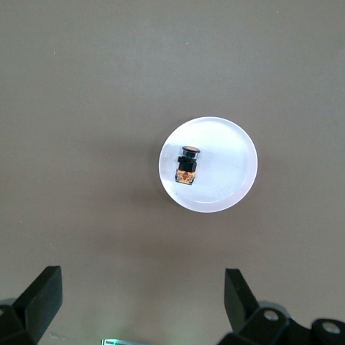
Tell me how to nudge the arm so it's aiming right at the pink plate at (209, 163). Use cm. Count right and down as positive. [+10.2, -3.6]
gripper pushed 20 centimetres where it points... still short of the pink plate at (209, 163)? Yep
